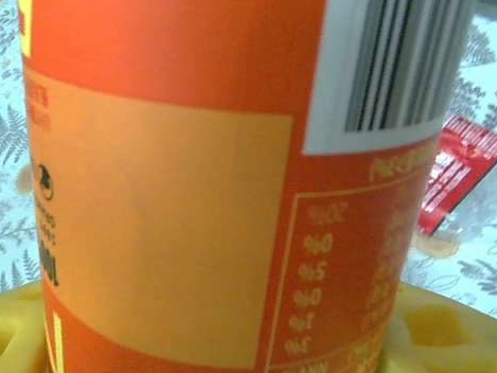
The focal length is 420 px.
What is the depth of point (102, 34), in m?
0.041
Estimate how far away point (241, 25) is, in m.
0.039
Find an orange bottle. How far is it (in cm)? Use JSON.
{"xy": [242, 49], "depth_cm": 3.9}
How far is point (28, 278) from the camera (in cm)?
45.5
